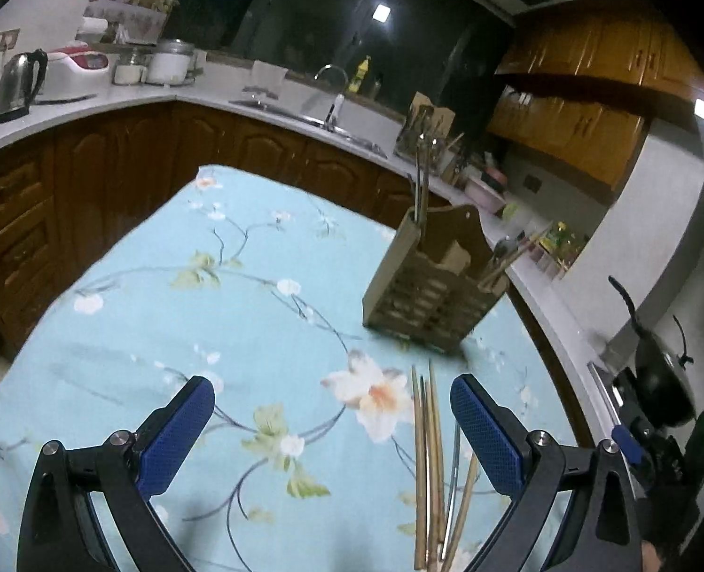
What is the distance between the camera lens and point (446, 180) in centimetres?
165.4

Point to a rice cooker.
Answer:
(77, 65)

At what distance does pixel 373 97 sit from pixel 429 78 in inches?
17.07

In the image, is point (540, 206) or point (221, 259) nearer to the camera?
point (221, 259)

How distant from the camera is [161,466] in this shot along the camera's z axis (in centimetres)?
5.7

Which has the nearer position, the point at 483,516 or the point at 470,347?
the point at 483,516

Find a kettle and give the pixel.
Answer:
[16,87]

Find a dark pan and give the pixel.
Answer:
[662,386]

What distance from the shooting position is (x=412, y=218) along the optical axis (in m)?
0.329

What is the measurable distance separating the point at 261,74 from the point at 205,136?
2.159ft

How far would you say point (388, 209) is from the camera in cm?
137.8

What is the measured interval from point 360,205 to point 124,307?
49.06 inches

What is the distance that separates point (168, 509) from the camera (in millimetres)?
118

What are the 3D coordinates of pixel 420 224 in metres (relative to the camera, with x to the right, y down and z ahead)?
(0.076, -0.067, 0.308)

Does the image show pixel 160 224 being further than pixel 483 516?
Yes

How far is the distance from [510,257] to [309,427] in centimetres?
31.4

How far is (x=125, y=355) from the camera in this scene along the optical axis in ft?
0.607

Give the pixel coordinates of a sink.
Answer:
[315, 122]

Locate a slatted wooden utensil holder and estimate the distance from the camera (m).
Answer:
[431, 294], 0.337 m

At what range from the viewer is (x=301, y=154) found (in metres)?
1.211

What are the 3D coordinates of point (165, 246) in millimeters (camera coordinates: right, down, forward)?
(-232, -52, 306)

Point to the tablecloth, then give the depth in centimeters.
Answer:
(202, 325), 25.3 centimeters

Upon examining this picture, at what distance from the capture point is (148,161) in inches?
40.59
